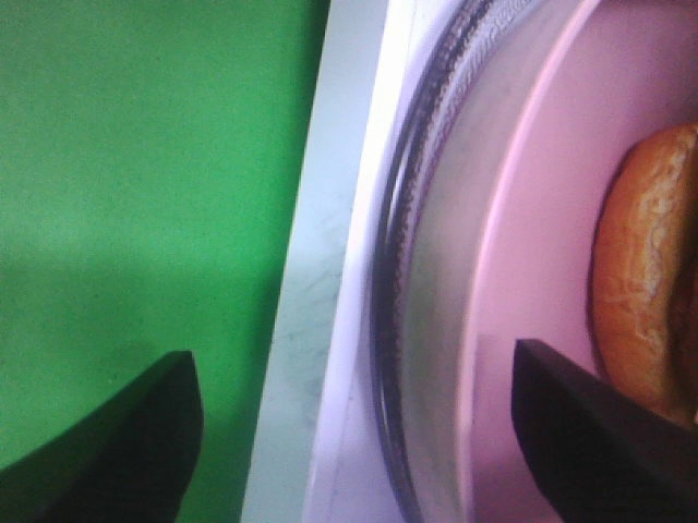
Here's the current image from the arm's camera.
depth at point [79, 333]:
13.5 centimeters
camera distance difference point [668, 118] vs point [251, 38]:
2.7 centimeters
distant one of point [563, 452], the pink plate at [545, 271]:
The pink plate at [545, 271]
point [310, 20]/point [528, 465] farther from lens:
Point [310, 20]
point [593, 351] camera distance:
18.3 centimeters
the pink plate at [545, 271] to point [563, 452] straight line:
7.5 centimeters
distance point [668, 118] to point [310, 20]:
12.2 centimeters
